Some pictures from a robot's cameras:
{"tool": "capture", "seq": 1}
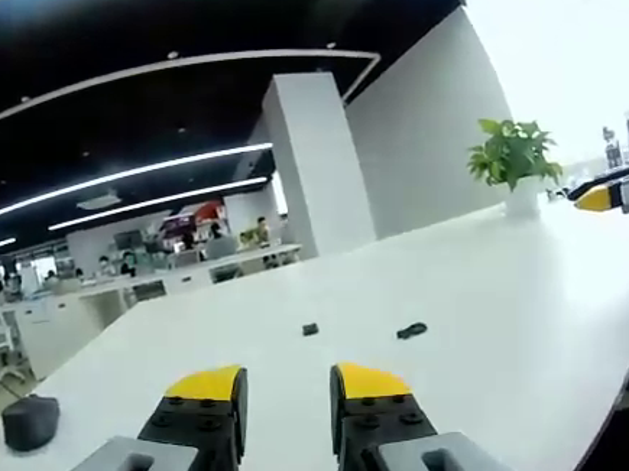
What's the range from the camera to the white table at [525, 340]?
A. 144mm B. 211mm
B
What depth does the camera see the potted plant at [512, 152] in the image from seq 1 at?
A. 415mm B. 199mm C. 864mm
C
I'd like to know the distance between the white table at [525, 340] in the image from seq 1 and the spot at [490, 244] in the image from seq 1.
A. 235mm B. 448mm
B
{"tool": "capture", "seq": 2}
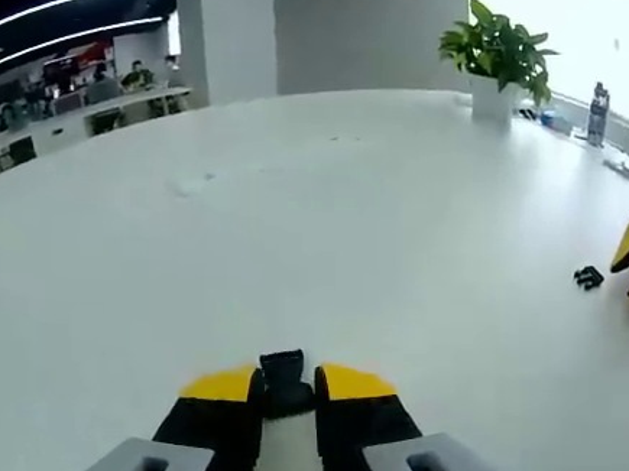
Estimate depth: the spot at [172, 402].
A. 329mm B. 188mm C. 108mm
C
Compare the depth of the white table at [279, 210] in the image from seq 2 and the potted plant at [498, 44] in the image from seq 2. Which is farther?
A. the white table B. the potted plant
B
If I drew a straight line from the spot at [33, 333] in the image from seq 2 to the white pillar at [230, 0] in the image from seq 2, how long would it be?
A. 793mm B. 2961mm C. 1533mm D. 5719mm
B
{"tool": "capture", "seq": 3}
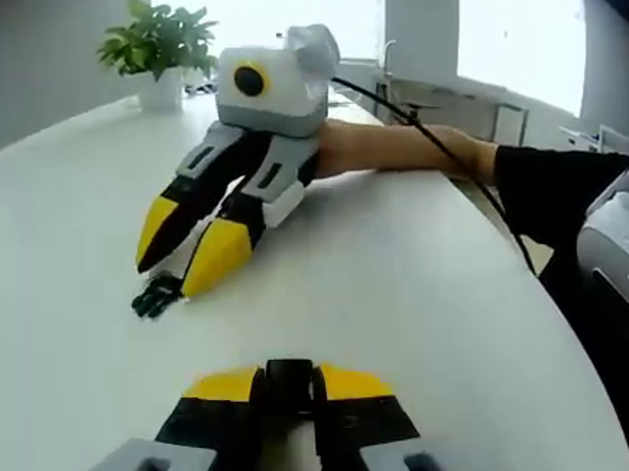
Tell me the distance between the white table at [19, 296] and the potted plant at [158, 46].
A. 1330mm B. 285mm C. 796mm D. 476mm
C
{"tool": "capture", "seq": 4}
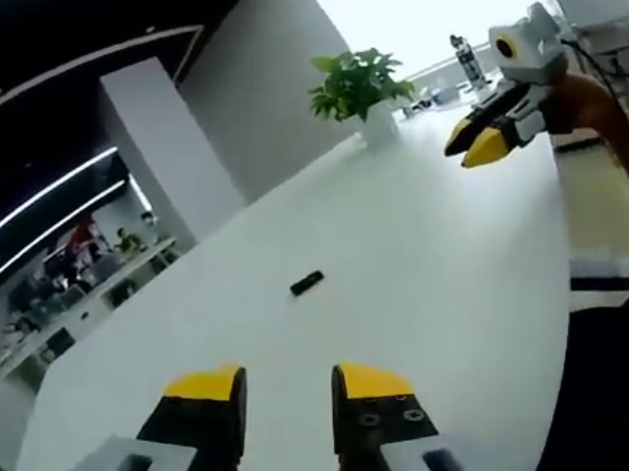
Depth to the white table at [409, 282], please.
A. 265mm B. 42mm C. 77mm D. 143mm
A
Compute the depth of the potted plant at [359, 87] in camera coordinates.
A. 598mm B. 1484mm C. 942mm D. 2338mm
C
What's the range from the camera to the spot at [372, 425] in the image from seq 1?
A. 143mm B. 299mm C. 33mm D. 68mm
D
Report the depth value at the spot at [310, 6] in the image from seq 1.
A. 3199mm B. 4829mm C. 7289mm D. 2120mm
D
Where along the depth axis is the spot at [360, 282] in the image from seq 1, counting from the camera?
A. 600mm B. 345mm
A
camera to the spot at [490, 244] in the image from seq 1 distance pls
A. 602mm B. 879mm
A
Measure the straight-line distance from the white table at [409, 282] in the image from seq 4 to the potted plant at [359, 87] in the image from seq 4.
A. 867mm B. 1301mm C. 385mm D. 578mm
A
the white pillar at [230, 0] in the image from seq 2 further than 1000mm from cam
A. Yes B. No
A
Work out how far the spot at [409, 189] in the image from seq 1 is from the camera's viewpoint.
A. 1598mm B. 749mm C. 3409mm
C
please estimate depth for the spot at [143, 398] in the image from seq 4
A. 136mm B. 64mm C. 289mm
C
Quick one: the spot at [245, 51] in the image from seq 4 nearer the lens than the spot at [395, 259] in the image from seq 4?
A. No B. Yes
A
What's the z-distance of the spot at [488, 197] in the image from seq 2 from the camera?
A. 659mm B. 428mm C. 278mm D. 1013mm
C
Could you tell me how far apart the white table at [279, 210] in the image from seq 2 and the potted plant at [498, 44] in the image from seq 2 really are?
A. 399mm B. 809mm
B
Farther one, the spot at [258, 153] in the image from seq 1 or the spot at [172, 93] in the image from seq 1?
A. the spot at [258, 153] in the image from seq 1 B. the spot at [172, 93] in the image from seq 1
A
